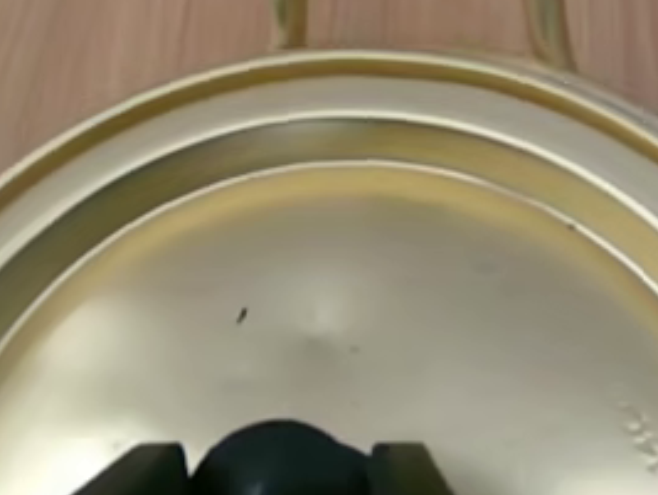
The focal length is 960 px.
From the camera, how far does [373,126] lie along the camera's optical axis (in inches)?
6.32

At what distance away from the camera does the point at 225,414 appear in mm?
153

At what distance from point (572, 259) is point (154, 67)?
158 mm

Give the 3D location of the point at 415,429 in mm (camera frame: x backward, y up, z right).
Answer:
(-148, -28, 13)

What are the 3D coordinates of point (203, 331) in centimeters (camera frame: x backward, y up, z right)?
(-15.9, -1.4, -2.0)

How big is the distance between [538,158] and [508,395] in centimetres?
3.8

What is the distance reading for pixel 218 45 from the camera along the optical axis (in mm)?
270

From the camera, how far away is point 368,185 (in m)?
0.163

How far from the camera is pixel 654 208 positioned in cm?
14.8

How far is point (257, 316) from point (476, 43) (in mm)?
125

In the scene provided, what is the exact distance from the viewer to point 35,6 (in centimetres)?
28.9

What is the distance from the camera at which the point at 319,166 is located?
16.6 cm

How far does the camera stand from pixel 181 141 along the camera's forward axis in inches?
6.44

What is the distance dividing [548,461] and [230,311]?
0.056 meters

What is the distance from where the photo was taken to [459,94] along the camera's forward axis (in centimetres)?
15.9

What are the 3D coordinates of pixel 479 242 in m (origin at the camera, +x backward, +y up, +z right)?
(-0.156, 0.001, 0.025)
